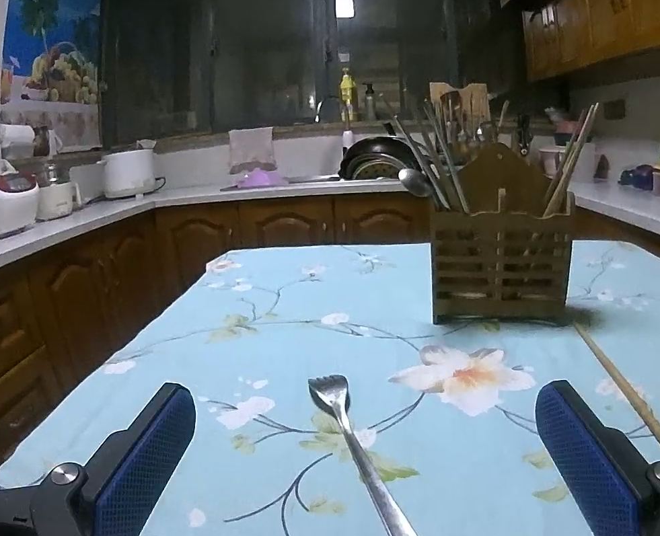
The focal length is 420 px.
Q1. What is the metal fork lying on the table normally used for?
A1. It is normally used for picking up food and eating it.

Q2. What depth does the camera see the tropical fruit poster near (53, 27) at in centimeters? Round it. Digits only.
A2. 139

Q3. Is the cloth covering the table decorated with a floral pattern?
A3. Yes, the cloth covering the table is decorated with a floral pattern.

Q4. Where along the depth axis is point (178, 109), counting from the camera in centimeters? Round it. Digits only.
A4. 200

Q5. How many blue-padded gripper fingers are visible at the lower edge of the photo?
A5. There are two blue-padded gripper fingers visible.

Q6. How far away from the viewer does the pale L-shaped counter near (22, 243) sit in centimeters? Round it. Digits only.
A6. 85

